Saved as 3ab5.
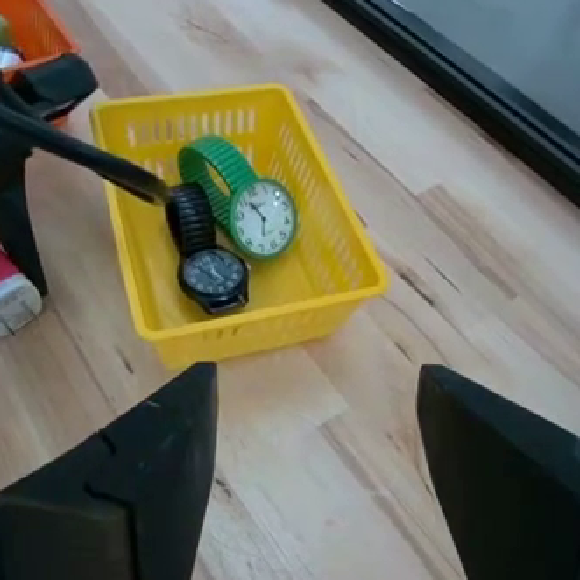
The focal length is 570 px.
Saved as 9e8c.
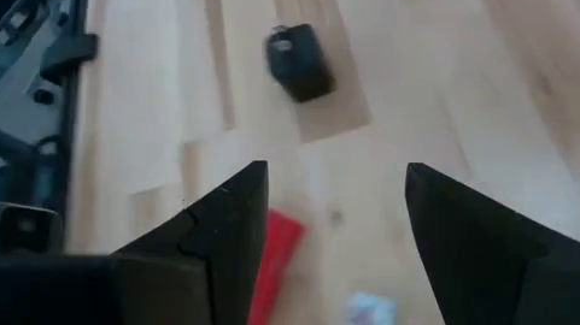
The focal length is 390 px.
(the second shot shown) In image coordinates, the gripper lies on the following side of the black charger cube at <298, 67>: right.
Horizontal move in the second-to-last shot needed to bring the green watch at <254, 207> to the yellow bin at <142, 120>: left.
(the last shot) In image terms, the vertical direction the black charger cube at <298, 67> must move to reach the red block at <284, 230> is down.
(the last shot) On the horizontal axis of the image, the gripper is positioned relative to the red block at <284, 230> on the right.
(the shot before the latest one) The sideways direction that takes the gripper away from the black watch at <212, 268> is right.
